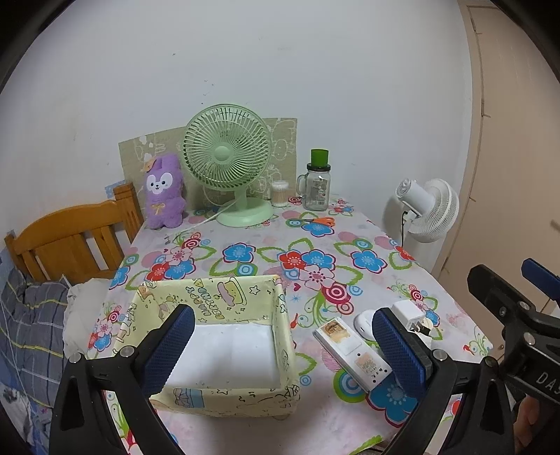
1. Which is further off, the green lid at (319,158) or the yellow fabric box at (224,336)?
green lid
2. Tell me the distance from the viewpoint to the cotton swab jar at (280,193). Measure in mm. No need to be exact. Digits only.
668
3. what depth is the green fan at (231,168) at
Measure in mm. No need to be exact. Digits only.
454
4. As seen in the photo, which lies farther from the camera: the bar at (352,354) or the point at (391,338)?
bar at (352,354)
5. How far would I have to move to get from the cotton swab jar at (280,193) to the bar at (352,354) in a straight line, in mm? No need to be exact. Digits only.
528
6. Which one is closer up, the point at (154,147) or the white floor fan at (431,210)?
point at (154,147)
